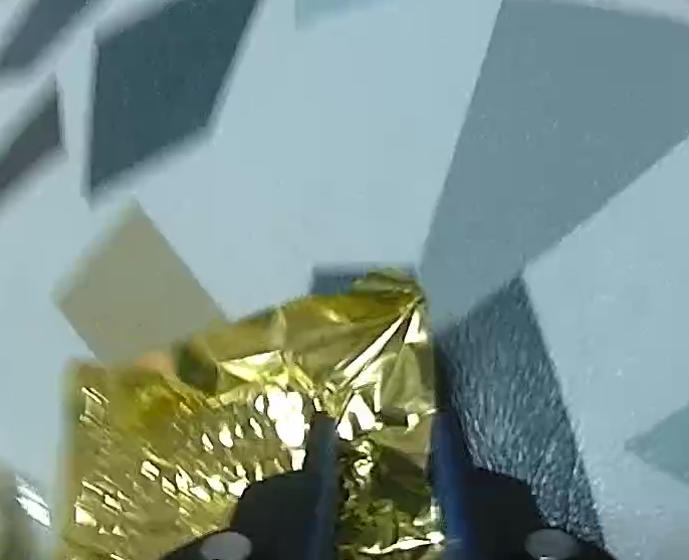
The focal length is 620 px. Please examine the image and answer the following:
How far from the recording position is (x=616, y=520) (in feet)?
0.421

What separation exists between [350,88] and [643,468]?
16.1 cm

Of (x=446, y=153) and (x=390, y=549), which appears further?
(x=446, y=153)

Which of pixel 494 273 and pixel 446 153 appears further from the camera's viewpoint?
pixel 446 153

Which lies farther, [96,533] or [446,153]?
[446,153]

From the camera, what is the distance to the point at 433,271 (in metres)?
0.174

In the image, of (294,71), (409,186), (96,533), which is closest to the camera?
(96,533)

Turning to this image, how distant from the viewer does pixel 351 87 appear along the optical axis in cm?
21.9

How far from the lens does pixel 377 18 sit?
234 millimetres

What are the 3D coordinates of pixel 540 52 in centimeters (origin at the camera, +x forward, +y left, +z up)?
(20.1, -6.9, 8.1)

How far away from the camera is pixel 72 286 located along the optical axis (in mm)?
217

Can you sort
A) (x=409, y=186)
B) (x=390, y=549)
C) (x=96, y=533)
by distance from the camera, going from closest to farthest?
(x=390, y=549) < (x=96, y=533) < (x=409, y=186)

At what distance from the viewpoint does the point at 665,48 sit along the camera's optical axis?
186 mm

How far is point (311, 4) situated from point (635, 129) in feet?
0.492

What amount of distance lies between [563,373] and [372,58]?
13.8cm

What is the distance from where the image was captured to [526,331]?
158mm

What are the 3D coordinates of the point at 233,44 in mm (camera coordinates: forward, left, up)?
(255, 50, 103)

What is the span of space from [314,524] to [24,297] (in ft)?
0.606

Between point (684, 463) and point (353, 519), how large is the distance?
0.081 meters

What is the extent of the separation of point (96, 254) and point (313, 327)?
12.3cm

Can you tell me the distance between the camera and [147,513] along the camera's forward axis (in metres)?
0.131

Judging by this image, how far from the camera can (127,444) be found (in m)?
0.138

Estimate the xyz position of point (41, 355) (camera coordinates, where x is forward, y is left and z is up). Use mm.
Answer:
(206, 111, -27)
